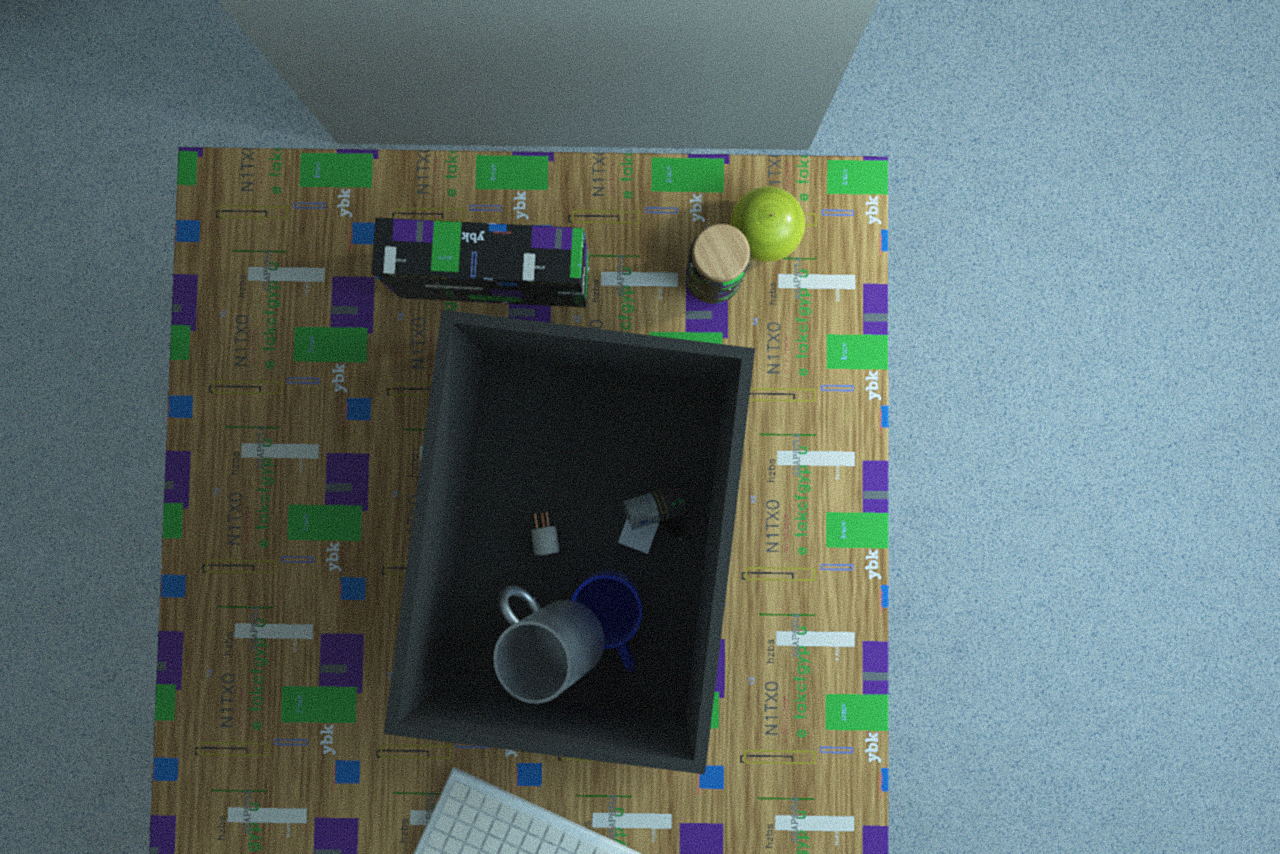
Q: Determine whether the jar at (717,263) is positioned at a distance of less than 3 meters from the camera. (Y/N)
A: Y
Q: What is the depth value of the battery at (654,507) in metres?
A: 1.26 meters
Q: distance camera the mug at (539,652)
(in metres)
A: 1.22 meters
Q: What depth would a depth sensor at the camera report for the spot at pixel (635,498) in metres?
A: 1.27 meters
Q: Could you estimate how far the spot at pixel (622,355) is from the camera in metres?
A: 1.20 meters
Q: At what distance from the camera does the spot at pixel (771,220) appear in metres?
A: 1.27 meters
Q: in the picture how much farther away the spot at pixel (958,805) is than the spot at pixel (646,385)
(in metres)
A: 0.68 meters
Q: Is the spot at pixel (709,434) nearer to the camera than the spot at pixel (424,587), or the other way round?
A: the spot at pixel (424,587)
